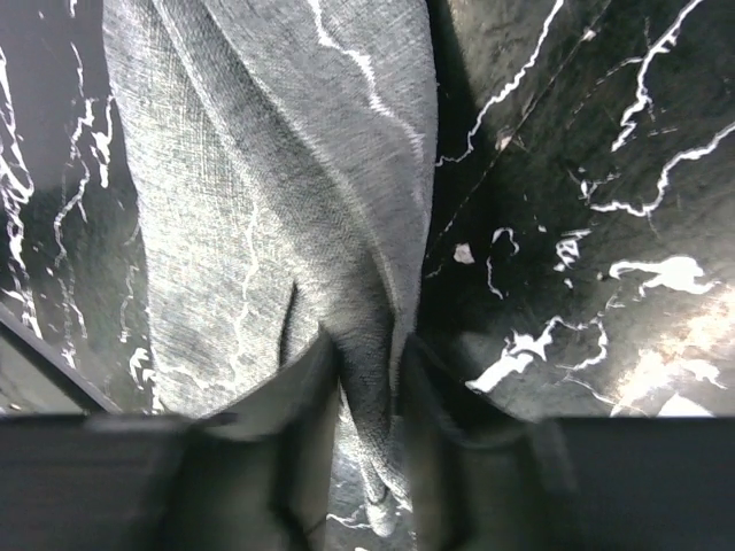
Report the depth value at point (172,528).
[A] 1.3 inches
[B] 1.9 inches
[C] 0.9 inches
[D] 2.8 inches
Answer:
A
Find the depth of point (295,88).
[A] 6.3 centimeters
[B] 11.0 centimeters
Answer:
B
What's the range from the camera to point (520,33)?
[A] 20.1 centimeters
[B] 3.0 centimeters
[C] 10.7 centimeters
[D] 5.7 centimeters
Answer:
C
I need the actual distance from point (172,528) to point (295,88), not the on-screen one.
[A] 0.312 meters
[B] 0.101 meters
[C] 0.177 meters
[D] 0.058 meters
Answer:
B
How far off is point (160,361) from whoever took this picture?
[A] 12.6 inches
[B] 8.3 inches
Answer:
B
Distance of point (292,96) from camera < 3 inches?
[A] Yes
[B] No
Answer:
B
